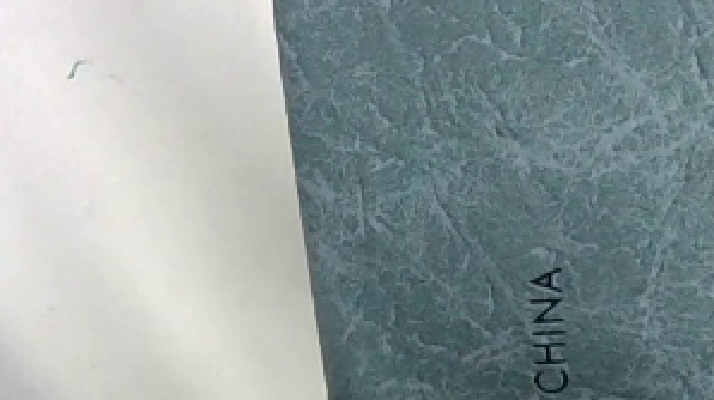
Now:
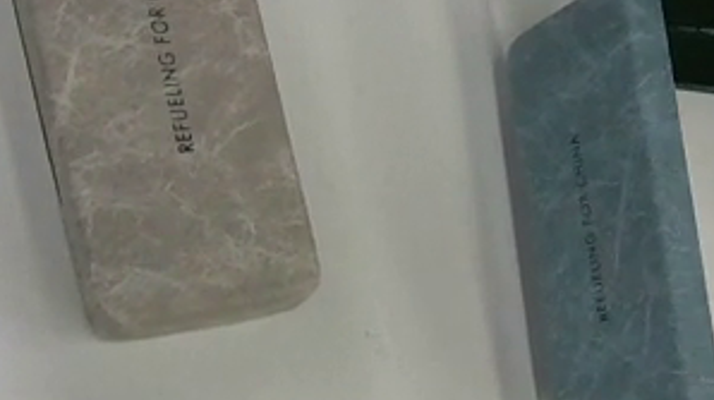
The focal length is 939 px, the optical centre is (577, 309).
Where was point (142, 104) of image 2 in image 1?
out of view
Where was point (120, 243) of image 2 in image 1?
out of view
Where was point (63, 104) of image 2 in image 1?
out of view
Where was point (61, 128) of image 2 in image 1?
out of view
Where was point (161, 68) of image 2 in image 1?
out of view
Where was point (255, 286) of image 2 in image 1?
out of view
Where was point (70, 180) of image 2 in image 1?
out of view
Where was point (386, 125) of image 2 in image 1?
out of view
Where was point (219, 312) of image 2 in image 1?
out of view
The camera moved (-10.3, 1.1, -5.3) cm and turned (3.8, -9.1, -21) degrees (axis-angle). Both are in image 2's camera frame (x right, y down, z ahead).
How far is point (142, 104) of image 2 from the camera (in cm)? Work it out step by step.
Same point in image 1: out of view, so can't triangulate
Depth by eye: about 27.1 cm
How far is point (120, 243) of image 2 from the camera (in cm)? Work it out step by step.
Same point in image 1: out of view, so can't triangulate
Depth by eye: about 26.2 cm
